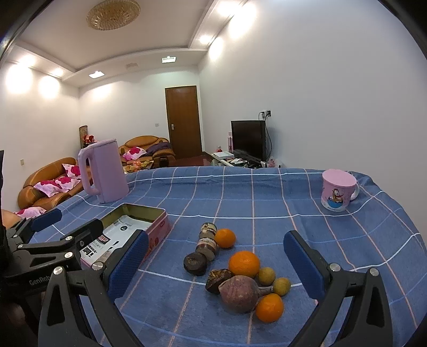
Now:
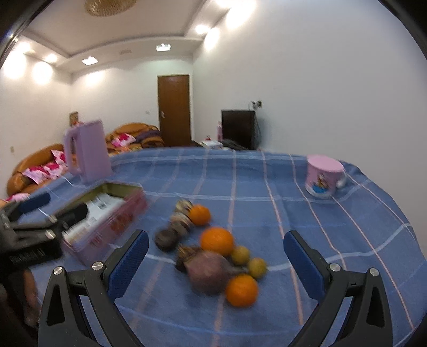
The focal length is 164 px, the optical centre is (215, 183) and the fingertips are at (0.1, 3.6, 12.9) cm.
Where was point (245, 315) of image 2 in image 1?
[272, 329]
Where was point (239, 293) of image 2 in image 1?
[267, 310]
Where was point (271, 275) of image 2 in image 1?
[294, 292]
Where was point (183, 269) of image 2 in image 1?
[214, 291]
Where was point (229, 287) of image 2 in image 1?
[258, 305]
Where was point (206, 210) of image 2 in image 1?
[231, 233]
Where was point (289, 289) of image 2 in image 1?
[309, 303]
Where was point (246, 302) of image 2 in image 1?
[273, 317]
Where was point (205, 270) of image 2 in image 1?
[236, 292]
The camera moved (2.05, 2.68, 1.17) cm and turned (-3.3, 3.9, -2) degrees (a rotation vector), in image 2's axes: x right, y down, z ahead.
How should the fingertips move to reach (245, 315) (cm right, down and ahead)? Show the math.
Same point in image 1: (272, 329)
Lens distortion: too large to triangulate
Estimated depth: about 13.0 cm
Right of the camera: about 3.1 cm
Down from the camera: about 14.0 cm
From the fingertips = (right, down, depth) - fingertips = (3.1, 14.0, 13.0) - (0.1, 3.6, 12.9) = (3.0, 10.4, 0.1) cm
Between the fingers? no
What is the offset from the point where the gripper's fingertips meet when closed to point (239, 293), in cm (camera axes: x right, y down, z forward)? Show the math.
Same point in image 1: (267, 310)
Lens distortion: too large to triangulate
Estimated depth: about 13.6 cm
Right of the camera: about 2.4 cm
Down from the camera: about 11.0 cm
From the fingertips = (right, down, depth) - fingertips = (2.4, 11.0, 13.6) - (0.1, 3.6, 12.9) = (2.3, 7.4, 0.7) cm
Between the fingers? no
